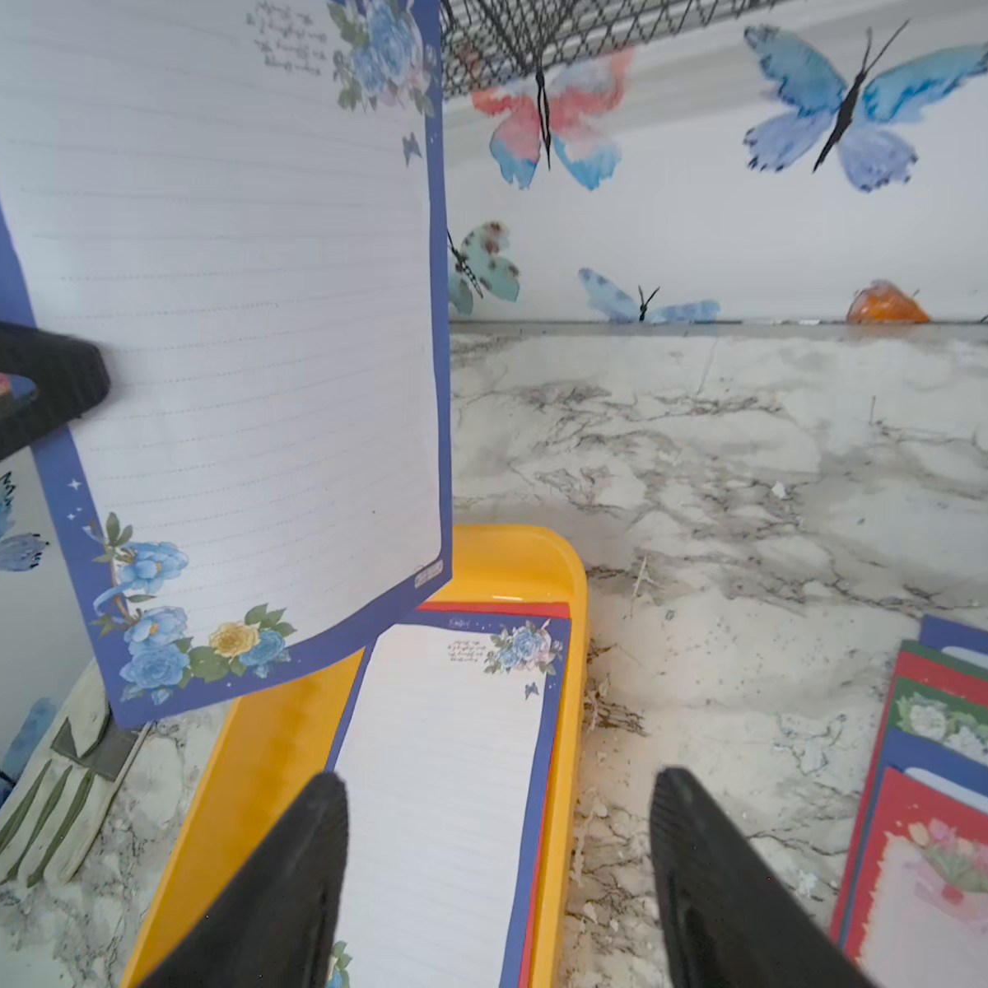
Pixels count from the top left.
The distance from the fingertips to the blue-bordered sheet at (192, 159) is 14.9cm.
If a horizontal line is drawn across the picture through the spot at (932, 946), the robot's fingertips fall above it.
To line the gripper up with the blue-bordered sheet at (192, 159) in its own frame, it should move 7.2cm to the left and 9.5cm up.
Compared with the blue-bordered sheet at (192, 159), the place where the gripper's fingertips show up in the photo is lower.
